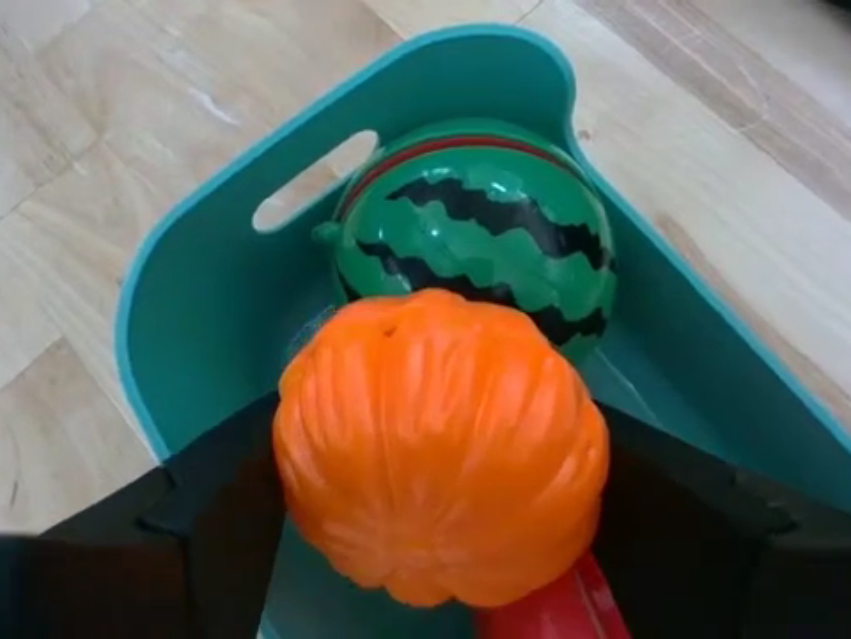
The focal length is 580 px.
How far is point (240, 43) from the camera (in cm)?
17.6
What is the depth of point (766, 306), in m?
0.15
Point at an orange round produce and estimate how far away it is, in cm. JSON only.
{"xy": [442, 453], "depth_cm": 7.2}
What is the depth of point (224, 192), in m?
0.10
